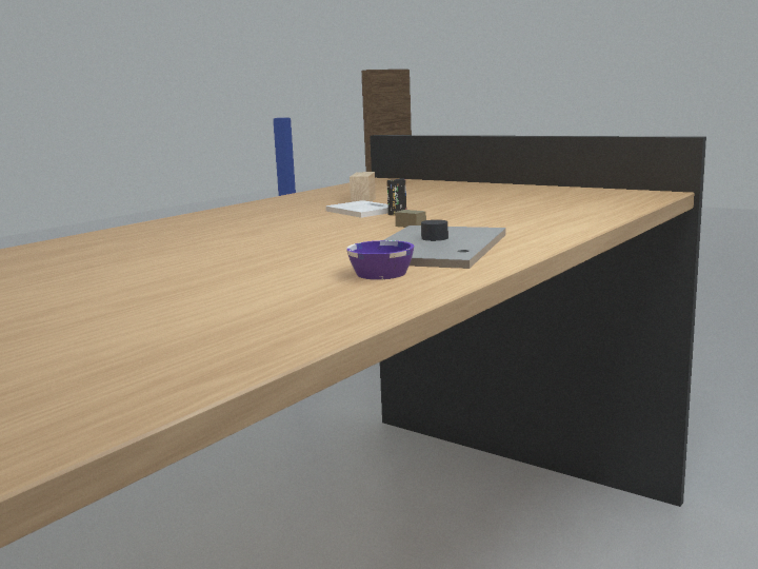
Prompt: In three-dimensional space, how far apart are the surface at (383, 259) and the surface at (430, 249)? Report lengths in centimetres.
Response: 13.2 cm

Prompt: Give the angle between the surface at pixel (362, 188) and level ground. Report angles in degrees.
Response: 90 deg

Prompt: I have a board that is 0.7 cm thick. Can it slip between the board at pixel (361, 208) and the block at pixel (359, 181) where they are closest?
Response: yes

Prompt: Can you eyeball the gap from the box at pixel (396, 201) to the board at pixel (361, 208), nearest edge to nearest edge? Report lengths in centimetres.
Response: 1.5 cm

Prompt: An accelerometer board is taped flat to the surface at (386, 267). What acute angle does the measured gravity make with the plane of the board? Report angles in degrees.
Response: 20 deg

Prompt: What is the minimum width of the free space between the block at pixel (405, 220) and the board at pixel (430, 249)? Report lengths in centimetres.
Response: 3.2 cm

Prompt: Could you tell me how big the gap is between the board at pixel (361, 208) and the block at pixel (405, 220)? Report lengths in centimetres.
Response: 10.6 cm

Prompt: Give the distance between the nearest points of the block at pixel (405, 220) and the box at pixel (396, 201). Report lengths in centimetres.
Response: 8.7 cm

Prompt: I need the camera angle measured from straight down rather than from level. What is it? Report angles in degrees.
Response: 76 deg

